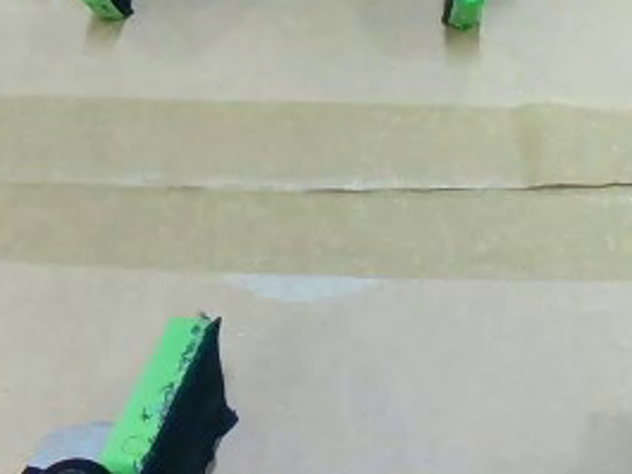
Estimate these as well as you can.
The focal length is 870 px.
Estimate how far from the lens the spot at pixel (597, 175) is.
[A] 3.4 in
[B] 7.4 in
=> [B] 7.4 in
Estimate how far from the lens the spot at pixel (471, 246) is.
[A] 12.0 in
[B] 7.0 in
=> [B] 7.0 in
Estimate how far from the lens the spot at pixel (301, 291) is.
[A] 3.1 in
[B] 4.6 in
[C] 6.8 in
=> [C] 6.8 in
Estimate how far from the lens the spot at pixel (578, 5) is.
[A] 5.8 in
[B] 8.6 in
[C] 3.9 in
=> [B] 8.6 in
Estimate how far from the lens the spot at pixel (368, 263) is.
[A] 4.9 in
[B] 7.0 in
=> [B] 7.0 in
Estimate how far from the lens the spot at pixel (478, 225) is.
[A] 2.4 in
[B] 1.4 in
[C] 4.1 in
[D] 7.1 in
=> [D] 7.1 in
